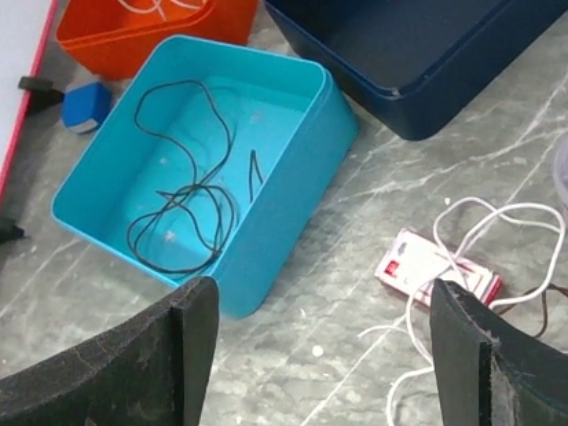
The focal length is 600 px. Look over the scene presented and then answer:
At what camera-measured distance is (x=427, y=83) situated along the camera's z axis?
14.88 inches

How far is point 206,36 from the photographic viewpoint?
0.53m

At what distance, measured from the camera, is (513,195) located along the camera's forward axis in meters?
0.37

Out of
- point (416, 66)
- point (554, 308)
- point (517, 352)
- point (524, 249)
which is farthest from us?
point (416, 66)

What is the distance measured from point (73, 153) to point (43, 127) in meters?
0.07

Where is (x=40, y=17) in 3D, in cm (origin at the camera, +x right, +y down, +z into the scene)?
(-25.3, -20.6, 65.5)

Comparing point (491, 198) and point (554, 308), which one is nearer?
point (554, 308)

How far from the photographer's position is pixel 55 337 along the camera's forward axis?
503 mm

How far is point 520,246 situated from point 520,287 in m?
0.03

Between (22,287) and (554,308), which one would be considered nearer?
(554,308)

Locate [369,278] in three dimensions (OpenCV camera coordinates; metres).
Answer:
(0.058, 0.043, 0.395)

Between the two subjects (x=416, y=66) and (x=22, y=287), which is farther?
(x=22, y=287)

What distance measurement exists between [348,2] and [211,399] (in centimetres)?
34.4

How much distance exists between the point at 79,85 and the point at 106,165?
15.1 cm

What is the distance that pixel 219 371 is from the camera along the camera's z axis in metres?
0.42

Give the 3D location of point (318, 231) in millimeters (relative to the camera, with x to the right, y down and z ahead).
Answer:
(26, 13, 430)

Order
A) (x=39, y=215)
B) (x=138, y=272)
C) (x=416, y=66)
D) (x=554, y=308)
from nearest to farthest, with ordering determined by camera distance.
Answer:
(x=554, y=308), (x=416, y=66), (x=138, y=272), (x=39, y=215)

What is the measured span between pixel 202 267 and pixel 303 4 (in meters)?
0.24

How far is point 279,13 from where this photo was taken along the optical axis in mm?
461

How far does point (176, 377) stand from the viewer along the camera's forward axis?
118 mm

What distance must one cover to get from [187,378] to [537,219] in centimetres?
29.5

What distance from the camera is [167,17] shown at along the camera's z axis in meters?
0.63

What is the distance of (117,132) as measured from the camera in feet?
1.67
